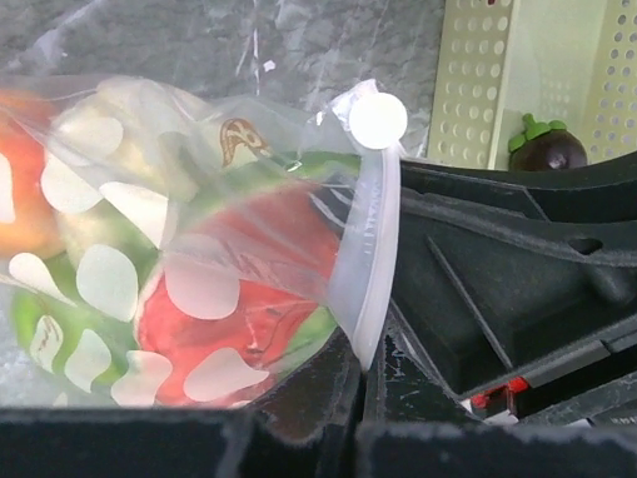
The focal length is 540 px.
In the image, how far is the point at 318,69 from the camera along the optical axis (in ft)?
1.225

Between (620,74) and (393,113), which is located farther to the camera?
(620,74)

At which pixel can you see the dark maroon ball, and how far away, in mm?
(548, 147), 432 mm

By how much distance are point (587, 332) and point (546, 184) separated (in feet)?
0.179

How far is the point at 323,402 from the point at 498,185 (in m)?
0.115

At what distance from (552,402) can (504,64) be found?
25.1 centimetres

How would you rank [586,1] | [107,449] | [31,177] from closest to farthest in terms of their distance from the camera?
[107,449]
[31,177]
[586,1]

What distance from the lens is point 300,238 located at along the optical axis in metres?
0.176

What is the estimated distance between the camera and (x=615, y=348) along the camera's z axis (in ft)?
0.460

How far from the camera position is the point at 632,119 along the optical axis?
461 millimetres

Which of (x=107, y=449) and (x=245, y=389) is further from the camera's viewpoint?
(x=245, y=389)

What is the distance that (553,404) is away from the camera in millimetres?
153

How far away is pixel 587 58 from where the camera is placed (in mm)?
484

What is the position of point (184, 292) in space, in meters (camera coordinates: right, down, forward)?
(-0.047, 0.019, 0.203)

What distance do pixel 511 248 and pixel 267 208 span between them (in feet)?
0.262

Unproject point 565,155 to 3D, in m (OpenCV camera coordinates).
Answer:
(0.207, -0.070, 0.431)

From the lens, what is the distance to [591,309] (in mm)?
143

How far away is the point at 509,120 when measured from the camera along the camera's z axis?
463 mm
